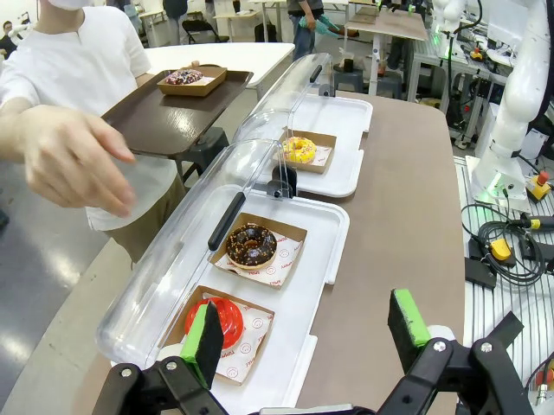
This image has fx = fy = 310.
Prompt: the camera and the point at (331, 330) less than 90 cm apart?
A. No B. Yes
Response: B.

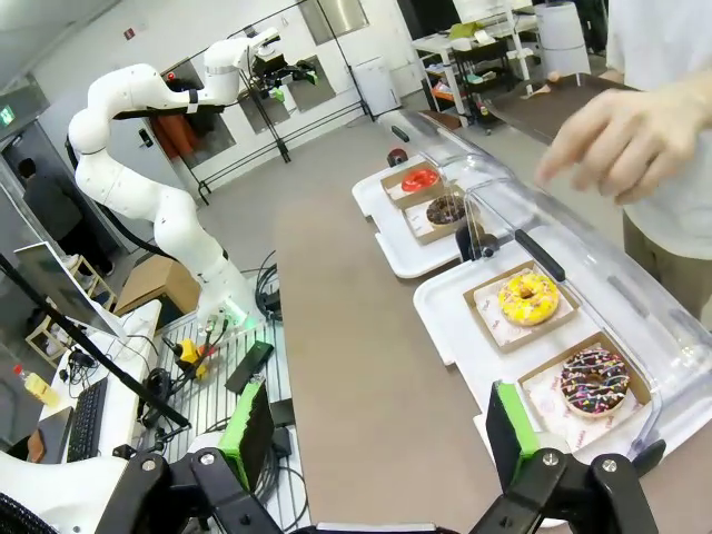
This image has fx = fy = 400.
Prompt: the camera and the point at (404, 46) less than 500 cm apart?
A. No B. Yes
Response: B.

